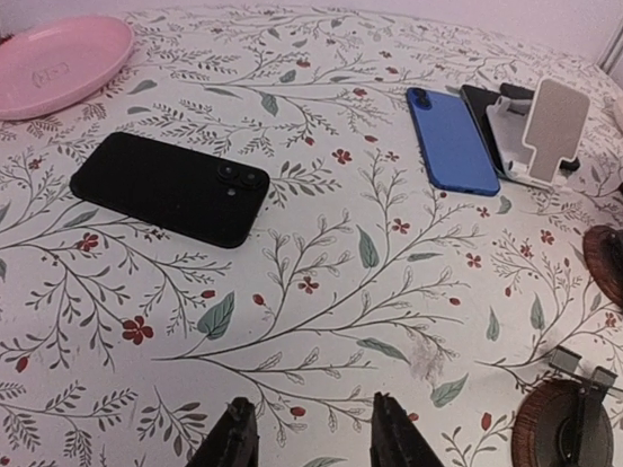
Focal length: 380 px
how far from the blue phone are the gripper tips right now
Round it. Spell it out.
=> Thirty centimetres.
